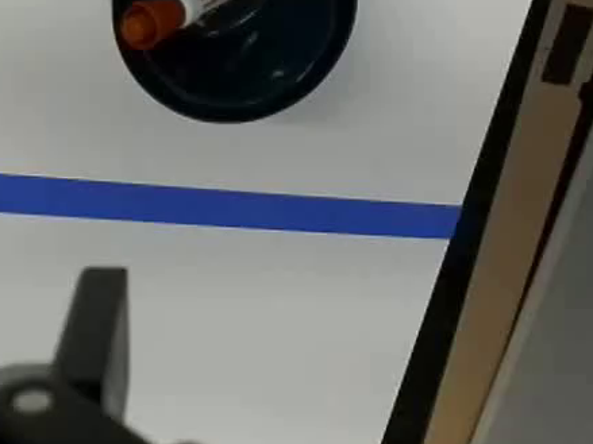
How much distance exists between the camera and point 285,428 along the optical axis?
654 mm

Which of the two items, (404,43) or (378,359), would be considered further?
(378,359)

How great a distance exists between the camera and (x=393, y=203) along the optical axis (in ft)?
1.909

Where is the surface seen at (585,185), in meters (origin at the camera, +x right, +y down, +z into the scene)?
(0.435, -0.056, 1.551)

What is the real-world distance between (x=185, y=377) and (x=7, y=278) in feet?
0.435

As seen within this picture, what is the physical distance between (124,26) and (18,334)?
0.251 m

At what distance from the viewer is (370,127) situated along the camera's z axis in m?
0.552

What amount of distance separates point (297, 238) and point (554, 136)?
3.514 feet

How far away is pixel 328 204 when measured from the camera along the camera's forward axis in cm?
57.1

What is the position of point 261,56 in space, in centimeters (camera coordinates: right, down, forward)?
(-1.6, -7.5, 44.5)

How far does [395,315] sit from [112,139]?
21.8 cm

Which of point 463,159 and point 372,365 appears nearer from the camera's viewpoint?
point 463,159

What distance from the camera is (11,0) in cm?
46.2

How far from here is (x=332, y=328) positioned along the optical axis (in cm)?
62.0

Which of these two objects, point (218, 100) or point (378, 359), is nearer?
point (218, 100)

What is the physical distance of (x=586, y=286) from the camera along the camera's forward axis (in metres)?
1.518

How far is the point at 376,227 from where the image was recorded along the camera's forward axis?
58.8 centimetres
